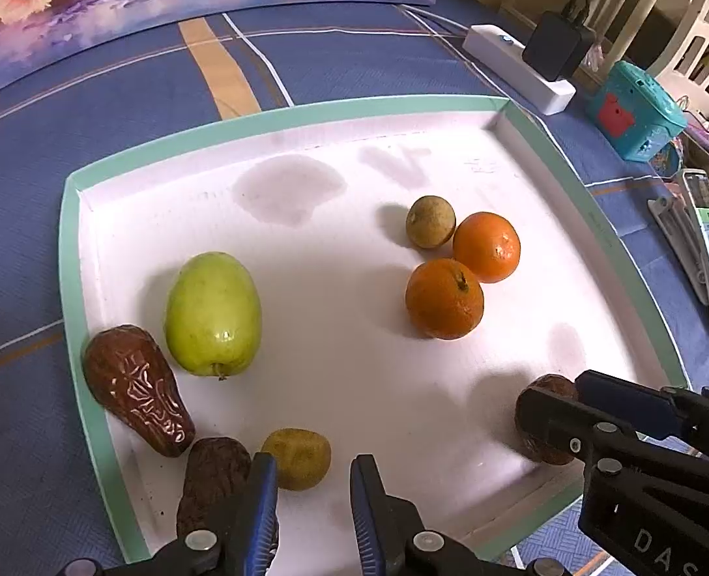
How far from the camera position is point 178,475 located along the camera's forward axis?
0.13 m

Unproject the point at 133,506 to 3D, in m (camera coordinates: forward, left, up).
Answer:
(0.118, 0.083, -0.081)

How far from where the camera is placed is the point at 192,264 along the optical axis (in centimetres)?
14.0

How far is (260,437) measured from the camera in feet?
0.48

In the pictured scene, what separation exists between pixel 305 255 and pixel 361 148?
0.09 m

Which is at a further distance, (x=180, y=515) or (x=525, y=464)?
(x=525, y=464)

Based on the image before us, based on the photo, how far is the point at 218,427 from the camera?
0.471 ft

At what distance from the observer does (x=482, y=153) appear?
256 millimetres

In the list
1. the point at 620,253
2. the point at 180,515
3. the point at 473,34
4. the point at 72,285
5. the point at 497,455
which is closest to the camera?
the point at 180,515

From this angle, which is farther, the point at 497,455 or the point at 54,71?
the point at 54,71

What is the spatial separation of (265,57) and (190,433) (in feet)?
0.88

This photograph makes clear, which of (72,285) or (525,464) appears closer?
(72,285)

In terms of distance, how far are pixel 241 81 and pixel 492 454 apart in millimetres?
269

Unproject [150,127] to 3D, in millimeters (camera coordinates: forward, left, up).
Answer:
(212, 122, 106)

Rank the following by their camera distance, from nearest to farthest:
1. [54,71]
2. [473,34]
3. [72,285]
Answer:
[72,285]
[54,71]
[473,34]

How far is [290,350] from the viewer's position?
6.50 inches

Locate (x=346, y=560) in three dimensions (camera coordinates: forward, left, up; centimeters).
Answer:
(12.9, 0.1, -10.4)

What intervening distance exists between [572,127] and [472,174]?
17.1 centimetres

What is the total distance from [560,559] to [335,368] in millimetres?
147

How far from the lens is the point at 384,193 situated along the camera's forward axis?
0.22m

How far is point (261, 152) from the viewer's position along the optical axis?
0.697 feet

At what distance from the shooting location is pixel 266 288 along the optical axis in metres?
0.18

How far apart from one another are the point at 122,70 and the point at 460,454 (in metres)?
0.35
